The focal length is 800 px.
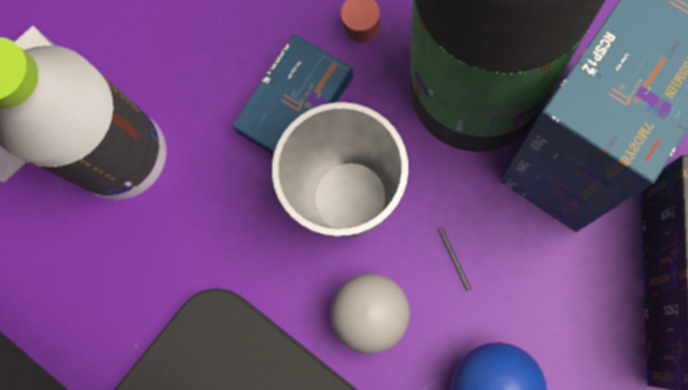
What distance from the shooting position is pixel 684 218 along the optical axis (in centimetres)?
42.6

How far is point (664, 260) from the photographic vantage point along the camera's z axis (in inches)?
18.00

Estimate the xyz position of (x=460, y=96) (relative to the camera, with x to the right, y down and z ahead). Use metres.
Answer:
(0.061, -0.052, 0.418)

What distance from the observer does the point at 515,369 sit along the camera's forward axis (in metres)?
0.444

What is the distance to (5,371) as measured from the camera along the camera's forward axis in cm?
37.4

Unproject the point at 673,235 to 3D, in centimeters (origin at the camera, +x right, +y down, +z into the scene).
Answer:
(18.5, 2.3, 44.3)

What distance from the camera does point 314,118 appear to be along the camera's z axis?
44.1cm

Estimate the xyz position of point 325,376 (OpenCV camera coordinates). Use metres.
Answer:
(-0.011, 0.110, 0.491)

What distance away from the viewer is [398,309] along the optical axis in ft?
1.527

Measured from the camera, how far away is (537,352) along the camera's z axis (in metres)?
0.494

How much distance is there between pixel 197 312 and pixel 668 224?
0.286 meters

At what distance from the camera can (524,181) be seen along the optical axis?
1.560 ft

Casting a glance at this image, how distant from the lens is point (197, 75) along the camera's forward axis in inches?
21.38
